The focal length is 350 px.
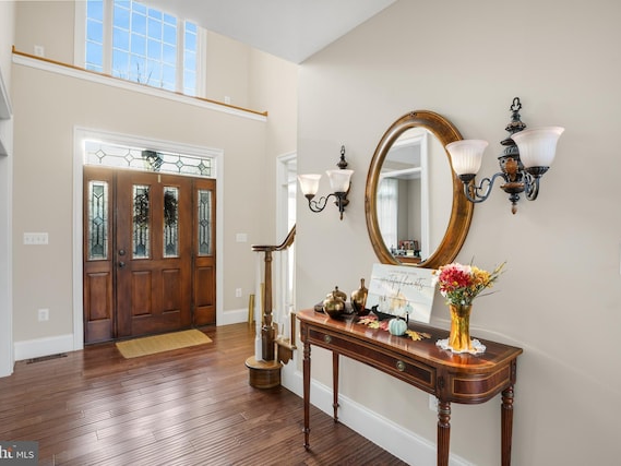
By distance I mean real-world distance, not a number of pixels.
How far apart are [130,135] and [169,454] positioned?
350 cm

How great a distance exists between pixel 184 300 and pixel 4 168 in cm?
236

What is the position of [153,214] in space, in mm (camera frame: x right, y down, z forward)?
(-1977, -233, 4388)

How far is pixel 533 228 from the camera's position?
60.6 inches

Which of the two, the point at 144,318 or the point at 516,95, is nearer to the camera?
the point at 516,95

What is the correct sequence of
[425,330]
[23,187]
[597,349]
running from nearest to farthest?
[597,349]
[425,330]
[23,187]

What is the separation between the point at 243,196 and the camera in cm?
511

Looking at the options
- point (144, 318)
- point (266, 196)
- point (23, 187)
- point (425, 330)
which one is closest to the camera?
point (425, 330)

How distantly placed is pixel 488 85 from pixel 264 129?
4.03 metres

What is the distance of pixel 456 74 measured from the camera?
1.83 meters

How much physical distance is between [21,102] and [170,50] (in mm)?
2194

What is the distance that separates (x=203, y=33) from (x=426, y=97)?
4.43 metres

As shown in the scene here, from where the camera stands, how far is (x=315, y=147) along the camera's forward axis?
2.76 meters

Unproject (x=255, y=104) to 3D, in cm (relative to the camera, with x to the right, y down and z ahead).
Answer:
(-85, -201, 544)

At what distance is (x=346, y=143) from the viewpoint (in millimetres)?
2491

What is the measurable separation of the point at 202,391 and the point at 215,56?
4.64 meters

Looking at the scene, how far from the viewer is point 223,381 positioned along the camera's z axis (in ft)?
10.3

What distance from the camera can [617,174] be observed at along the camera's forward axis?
131 cm

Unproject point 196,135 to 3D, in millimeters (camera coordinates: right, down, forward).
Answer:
(-1531, -1310, 4703)

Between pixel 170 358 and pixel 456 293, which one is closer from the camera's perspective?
pixel 456 293

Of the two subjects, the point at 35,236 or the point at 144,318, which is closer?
the point at 35,236

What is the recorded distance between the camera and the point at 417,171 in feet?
6.57

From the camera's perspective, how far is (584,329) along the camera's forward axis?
1.39 metres
